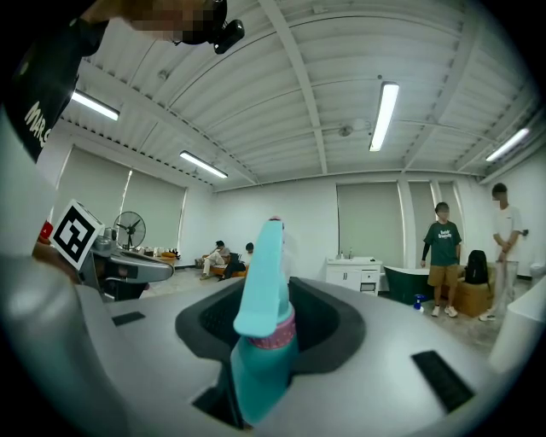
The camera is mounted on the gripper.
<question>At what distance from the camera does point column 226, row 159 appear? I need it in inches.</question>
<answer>96.6 in</answer>
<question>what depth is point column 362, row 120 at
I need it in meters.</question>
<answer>1.241 m</answer>
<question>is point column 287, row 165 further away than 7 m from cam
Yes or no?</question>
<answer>No</answer>
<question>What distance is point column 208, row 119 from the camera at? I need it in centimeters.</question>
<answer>156.1 cm</answer>
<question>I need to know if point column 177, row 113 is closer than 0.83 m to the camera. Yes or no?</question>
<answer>No</answer>
